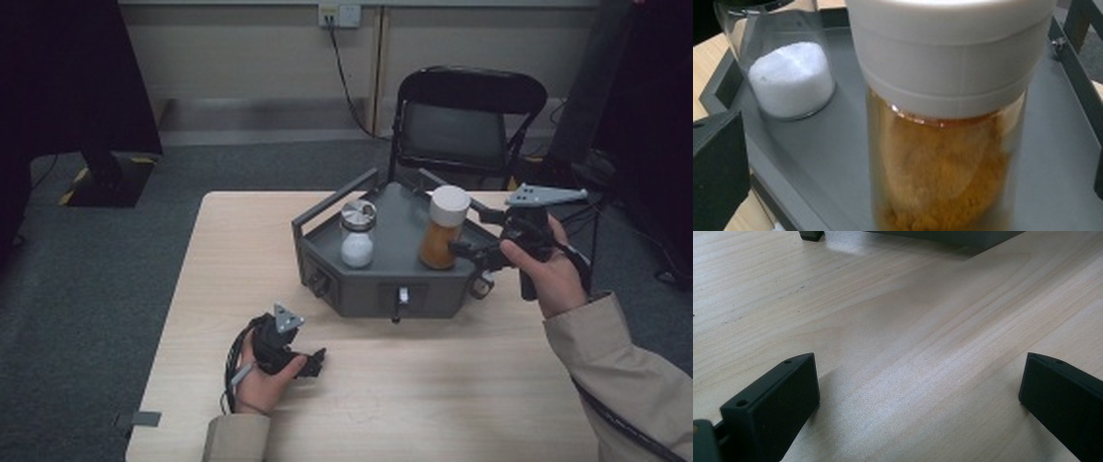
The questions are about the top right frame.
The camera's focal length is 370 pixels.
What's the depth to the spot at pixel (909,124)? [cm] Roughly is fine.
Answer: Roughly 11 centimetres.
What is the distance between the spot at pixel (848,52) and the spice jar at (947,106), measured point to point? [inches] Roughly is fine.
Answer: Roughly 8 inches.
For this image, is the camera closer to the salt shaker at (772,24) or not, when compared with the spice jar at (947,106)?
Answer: no
